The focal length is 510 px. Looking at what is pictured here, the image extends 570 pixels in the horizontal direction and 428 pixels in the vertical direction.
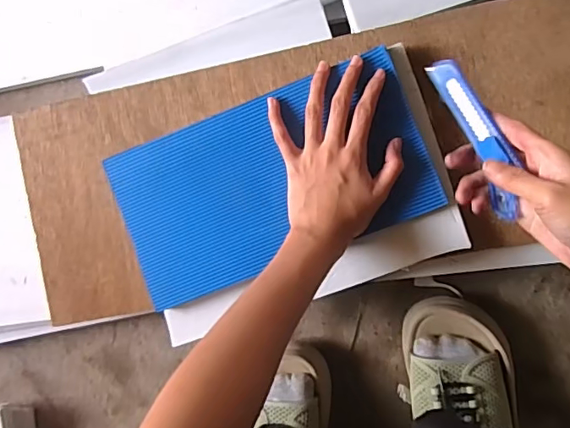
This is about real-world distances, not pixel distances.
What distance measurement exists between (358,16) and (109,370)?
0.488m

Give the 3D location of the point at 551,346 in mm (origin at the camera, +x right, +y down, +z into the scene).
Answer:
(281, 136, 537)

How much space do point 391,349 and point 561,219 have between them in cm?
30.0

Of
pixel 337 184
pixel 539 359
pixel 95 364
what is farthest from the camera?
pixel 95 364

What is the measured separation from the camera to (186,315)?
19.67 inches

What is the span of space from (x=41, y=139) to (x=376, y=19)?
364 mm

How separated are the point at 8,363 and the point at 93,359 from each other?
0.107 meters

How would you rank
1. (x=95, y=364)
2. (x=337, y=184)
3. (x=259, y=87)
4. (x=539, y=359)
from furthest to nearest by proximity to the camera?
(x=95, y=364)
(x=539, y=359)
(x=259, y=87)
(x=337, y=184)

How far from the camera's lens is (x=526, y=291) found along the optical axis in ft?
1.763

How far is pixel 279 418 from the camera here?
0.532m

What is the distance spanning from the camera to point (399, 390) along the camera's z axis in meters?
0.561

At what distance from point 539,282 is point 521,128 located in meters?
0.247

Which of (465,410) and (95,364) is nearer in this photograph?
(465,410)

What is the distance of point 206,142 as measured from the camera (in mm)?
472

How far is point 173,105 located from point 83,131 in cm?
10.1

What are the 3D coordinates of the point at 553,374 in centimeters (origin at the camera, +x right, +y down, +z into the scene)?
(28.3, 16.5, 54.1)

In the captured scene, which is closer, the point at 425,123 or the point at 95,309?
the point at 425,123

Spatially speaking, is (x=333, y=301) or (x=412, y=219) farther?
(x=333, y=301)

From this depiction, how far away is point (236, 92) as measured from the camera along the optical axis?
0.493 m

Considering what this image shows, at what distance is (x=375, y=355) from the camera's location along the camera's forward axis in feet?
1.869

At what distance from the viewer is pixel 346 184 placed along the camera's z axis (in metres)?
0.425

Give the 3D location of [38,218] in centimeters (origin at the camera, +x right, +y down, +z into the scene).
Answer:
(-25.1, 0.2, 53.7)

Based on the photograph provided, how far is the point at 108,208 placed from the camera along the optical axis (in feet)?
1.729
